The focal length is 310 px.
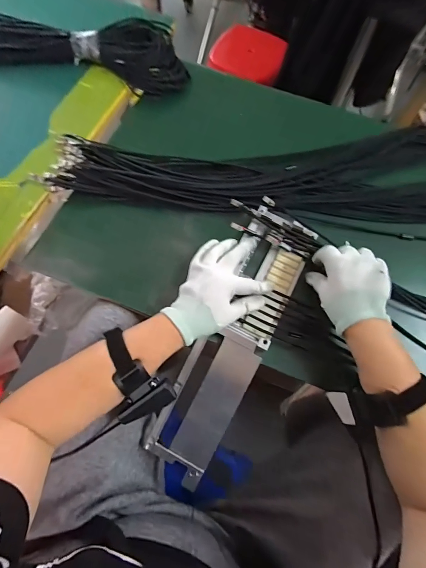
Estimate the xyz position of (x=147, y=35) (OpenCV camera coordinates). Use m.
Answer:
(-0.117, -0.447, 0.552)

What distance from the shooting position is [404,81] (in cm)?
106.0

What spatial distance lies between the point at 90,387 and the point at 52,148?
0.382m

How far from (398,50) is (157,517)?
1.103 meters

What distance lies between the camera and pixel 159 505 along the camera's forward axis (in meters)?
0.437

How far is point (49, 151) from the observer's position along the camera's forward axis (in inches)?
19.25

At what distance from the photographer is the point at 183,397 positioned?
1.380 feet

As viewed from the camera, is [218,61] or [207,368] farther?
[218,61]

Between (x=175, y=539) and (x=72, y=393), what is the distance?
0.733 ft

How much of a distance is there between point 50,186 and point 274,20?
123.8cm

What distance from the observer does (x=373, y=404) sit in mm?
346

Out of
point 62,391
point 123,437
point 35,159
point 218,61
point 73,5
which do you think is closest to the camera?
point 62,391

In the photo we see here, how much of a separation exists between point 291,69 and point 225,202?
618 millimetres

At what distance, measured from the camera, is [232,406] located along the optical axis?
1.338ft

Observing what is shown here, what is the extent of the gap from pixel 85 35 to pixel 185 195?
1.145ft

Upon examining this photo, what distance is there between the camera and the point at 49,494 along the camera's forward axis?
0.391 m

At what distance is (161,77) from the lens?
56.9 centimetres

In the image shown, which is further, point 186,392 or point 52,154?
point 52,154

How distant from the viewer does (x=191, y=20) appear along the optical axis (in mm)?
1730

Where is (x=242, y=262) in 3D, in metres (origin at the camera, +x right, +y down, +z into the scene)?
(0.043, -0.031, 0.450)

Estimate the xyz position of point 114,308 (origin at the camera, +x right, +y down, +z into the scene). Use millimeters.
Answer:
(-138, 35, 427)

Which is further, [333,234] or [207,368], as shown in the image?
[333,234]

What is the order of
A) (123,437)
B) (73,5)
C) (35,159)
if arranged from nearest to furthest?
1. (123,437)
2. (35,159)
3. (73,5)
